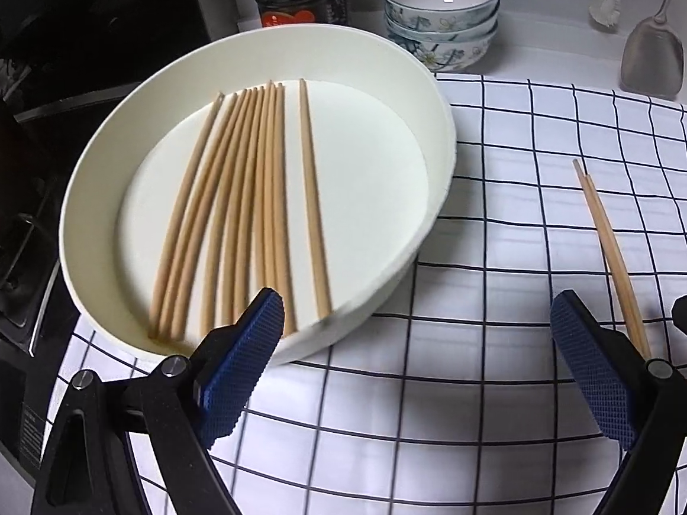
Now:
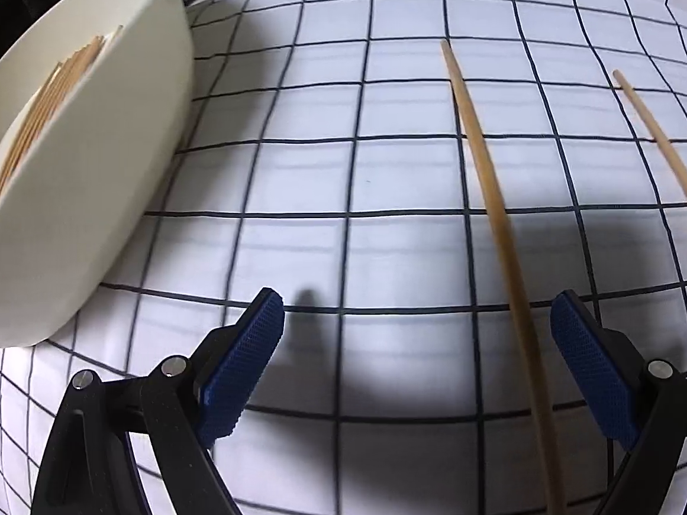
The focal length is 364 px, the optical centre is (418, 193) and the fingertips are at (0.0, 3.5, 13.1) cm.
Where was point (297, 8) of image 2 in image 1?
[479, 112]
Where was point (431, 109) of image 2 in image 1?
[578, 210]
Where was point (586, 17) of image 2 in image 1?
[659, 143]
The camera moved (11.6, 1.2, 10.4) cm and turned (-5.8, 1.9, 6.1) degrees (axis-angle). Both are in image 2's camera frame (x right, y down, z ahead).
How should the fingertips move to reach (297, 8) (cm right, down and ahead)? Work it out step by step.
Match in image 1: (479, 112)
Lens distortion: too large to triangulate
Estimated depth ≈ 21.2 cm
Right of the camera ≈ -8.1 cm
Down from the camera ≈ -12.4 cm
Offset = (right, down, depth) - fingertips = (-8.1, -12.4, 21.2) - (0.0, 3.5, 13.1) = (-8.1, -15.9, 8.1) cm
Between the fingers? no
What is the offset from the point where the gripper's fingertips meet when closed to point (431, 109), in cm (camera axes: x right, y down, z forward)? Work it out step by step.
Match in image 1: (578, 210)
Lens distortion: too large to triangulate
Estimated depth ≈ 17.2 cm
Right of the camera = (x - centre x) * depth / focal length = (431 - 418) * 17.2 / 364 = 0.6 cm
Down from the camera = (y - centre y) * depth / focal length = (109 - 193) * 17.2 / 364 = -4.0 cm
Offset = (right, down, depth) - fingertips = (0.6, -4.0, 17.2) - (0.0, 3.5, 13.1) = (0.6, -7.5, 4.1) cm
Between the fingers? no
